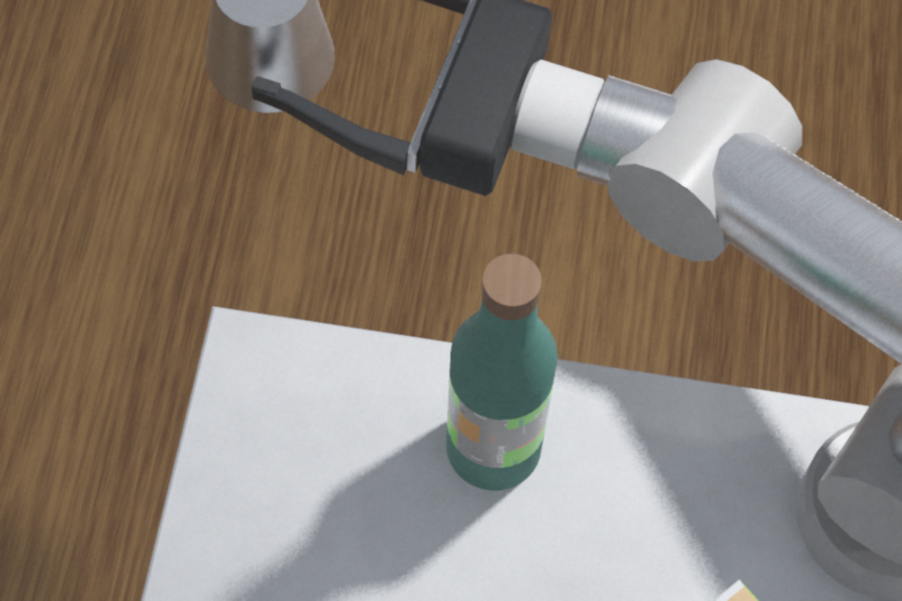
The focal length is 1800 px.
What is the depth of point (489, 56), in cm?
106.8
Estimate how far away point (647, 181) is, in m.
1.04
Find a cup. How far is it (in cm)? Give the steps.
Position in the image: (268, 48)
Edge pixels: (205, 56), (334, 56)
Size in pixels = 334 − 205 = 129 px
Real size ≈ 8.0 cm
Depth = focal length × real size ÷ size in pixels = 1800 × 8.0 ÷ 129 = 111.6 cm
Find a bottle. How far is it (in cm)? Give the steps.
Position in the image: (501, 379)
Edge pixels: (449, 369), (554, 374)
Size in pixels = √((554 − 449)² + (374 − 369)²) = 105 px
Real size ≈ 5.8 cm
Depth = focal length × real size ÷ size in pixels = 1800 × 5.8 ÷ 105 = 99.4 cm
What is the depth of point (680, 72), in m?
2.31
